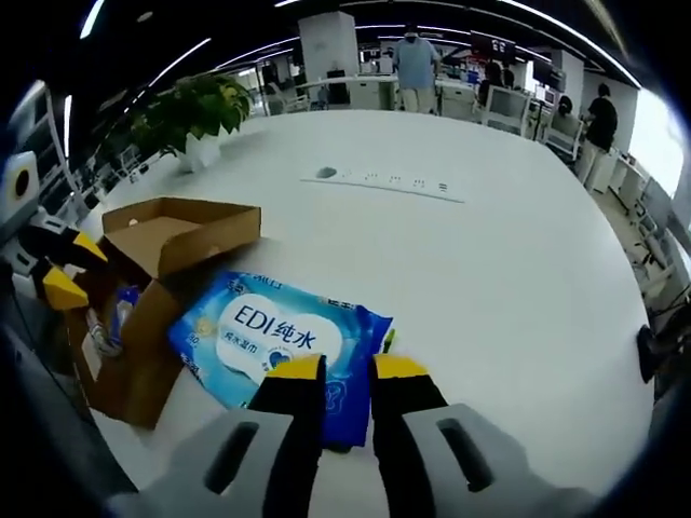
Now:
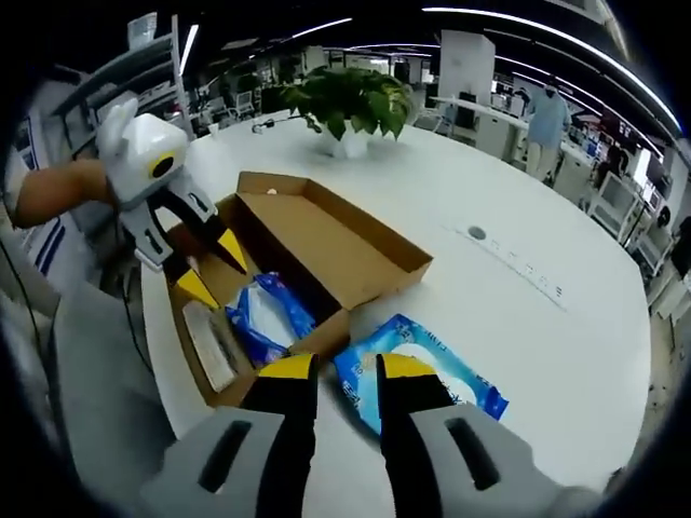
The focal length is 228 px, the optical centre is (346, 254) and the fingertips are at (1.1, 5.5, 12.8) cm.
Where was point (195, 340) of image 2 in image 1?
[87, 360]
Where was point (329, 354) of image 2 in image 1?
[163, 332]
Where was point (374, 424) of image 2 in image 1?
[217, 392]
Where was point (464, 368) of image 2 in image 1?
[310, 298]
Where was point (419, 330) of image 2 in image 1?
[248, 278]
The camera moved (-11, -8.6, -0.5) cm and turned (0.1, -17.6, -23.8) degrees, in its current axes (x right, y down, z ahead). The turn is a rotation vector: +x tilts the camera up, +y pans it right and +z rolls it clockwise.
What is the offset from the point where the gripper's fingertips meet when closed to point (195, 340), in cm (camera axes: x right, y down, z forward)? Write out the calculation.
In image 1: (87, 360)
Lens distortion: too large to triangulate
Depth: about 19.2 cm
Right of the camera: about -16.1 cm
Down from the camera: about 9.2 cm
Offset = (right, down, depth) - fingertips = (-16.1, 9.2, 19.2) - (1.1, 5.5, 12.8) = (-17.2, 3.7, 6.4) cm
Would the fingertips close on that exact spot? no
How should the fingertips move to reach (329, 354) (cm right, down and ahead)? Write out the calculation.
In image 1: (163, 332)
Lens distortion: too large to triangulate
Depth: about 22.4 cm
Right of the camera: about -1.8 cm
Down from the camera: about 10.5 cm
Offset = (right, down, depth) - fingertips = (-1.8, 10.5, 22.4) - (1.1, 5.5, 12.8) = (-2.9, 5.0, 9.6) cm
Would the fingertips close on that exact spot? no
